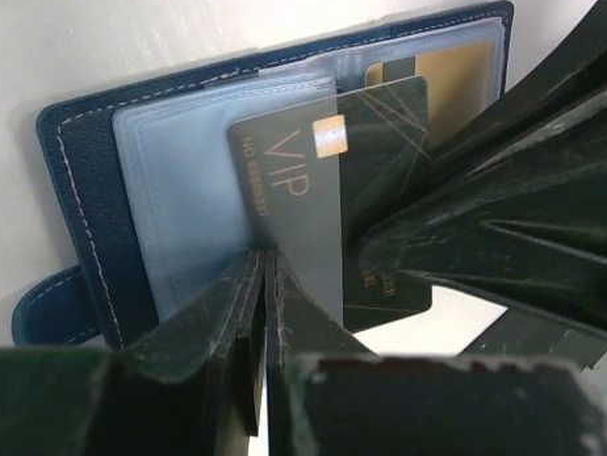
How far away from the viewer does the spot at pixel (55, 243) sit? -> 12 cm
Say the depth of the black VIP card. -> 15 cm
